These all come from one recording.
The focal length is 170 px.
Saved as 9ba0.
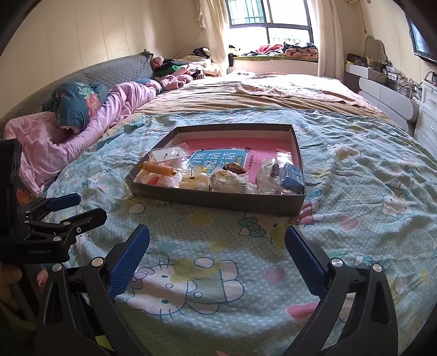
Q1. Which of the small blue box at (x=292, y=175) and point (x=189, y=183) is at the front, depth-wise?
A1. The small blue box at (x=292, y=175), I think.

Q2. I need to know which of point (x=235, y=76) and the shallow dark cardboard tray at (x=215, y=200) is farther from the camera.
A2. Point (x=235, y=76) lies farther out.

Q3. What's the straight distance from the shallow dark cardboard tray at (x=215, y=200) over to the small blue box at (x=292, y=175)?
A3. I'd say 10.9 cm.

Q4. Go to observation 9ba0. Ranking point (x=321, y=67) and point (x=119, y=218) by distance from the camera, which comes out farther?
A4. That would be point (x=321, y=67).

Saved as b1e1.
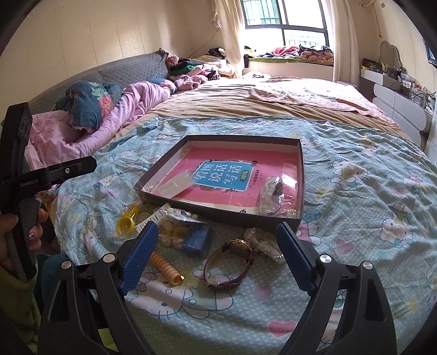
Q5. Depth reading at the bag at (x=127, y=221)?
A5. It's about 26.6 cm away.

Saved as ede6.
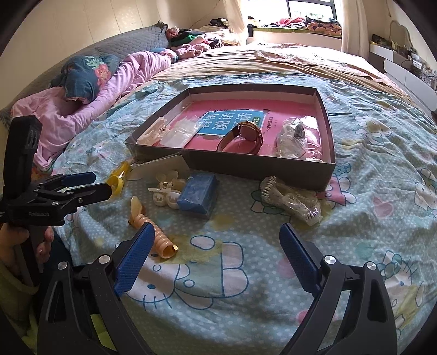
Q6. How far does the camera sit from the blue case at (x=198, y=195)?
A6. Estimated at 16.0 cm.

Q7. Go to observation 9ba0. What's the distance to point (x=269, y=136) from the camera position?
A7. 37.4 cm.

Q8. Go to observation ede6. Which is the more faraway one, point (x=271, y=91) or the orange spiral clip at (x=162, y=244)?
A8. Point (x=271, y=91) lies farther out.

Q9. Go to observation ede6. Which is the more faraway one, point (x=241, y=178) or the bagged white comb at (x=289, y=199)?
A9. That's point (x=241, y=178).

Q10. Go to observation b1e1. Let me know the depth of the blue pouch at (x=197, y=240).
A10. Approximately 21.3 cm.

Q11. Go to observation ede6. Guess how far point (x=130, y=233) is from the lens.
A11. About 16.9 cm.

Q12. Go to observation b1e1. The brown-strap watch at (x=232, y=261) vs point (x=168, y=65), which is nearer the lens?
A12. It looks like the brown-strap watch at (x=232, y=261) is nearer.

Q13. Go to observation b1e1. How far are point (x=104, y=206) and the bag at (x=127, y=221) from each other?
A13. Just about 11.0 cm.

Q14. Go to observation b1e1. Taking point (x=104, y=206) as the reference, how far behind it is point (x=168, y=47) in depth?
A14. The gap is 161.9 cm.

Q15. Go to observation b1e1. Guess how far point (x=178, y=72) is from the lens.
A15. About 184.1 cm from the camera.

